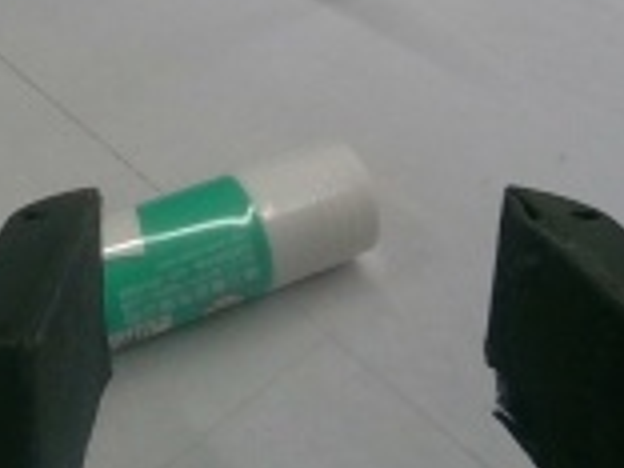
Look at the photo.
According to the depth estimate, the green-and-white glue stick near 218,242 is six inches from the camera.
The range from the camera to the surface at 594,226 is four inches.
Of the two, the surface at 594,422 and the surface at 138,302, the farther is the surface at 138,302.
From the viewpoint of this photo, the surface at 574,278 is three inches away.
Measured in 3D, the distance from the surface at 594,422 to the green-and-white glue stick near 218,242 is four inches.
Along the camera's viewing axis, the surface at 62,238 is three inches out.
